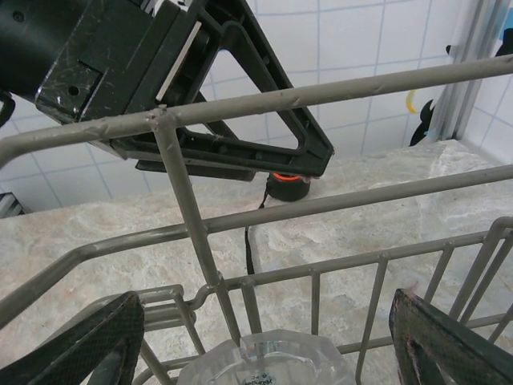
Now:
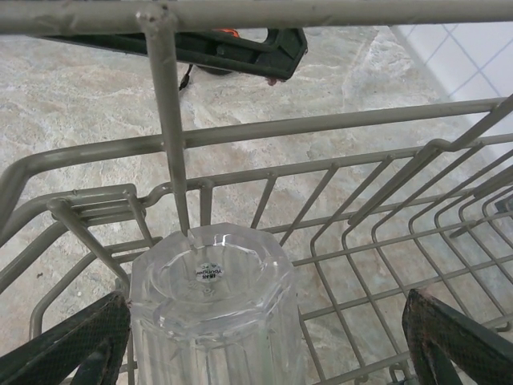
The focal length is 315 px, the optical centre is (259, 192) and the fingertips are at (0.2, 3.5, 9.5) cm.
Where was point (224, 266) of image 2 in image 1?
[276, 377]
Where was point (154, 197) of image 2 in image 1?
[199, 298]
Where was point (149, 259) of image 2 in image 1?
[197, 369]
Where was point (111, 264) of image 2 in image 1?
[166, 382]
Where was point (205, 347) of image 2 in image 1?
out of view
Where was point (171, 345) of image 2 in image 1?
out of view
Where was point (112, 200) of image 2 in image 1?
[161, 301]
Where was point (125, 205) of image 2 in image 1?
[174, 308]
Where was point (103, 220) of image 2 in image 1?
[156, 326]
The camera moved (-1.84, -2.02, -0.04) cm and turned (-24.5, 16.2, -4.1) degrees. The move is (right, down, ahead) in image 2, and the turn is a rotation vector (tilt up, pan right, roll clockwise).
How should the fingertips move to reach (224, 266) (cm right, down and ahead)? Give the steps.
Match in image 1: (276, 377)
Lens distortion: small
Corrected for the turn = (276, 377) rotated by (24.5, -16.2, 4.1) degrees = (181, 224)
Shift in x = 181 - 224 = -43 px
Pixels from centre = 181 - 259 = -78 px
Depth = (focal length * move right - pixels from centre * move ahead) / shift = (315 * (-1.84) - (-78) * (-0.04)) / (-43) = (-579.6 - 3.12) / (-43) = -582.72 / (-43) = 13.6 cm
Right of the camera = (x - centre x) * depth / focal length = (224 - 259) * 13.6 / 315 = -1.5 cm
Down from the camera = (y - centre y) * depth / focal length = (266 - 192) * 13.6 / 315 = 3.2 cm
From the fingertips = (right, down, depth) - fingertips = (-1.5, 3.2, 13.6) - (0.2, 3.5, 9.5) = (-1.7, -0.3, 4.1) cm
Between the fingers? no
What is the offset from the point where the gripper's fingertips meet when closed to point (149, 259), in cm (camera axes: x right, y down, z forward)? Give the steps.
Match in image 1: (197, 369)
Lens distortion: small
Corrected for the turn = (197, 369) rotated by (24.5, -16.2, 4.1) degrees = (103, 219)
Shift in x = 103 - 149 = -46 px
Pixels from centre = 103 - 259 = -156 px
Depth = (focal length * move right - pixels from centre * move ahead) / shift = (315 * (-1.84) - (-156) * (-0.04)) / (-46) = (-579.6 - 6.24) / (-46) = -585.84 / (-46) = 12.7 cm
Right of the camera = (x - centre x) * depth / focal length = (149 - 259) * 12.7 / 315 = -4.4 cm
Down from the camera = (y - centre y) * depth / focal length = (259 - 192) * 12.7 / 315 = 2.7 cm
From the fingertips = (right, down, depth) - fingertips = (-4.4, 2.7, 12.7) - (0.2, 3.5, 9.5) = (-4.6, -0.8, 3.2) cm
Between the fingers? no
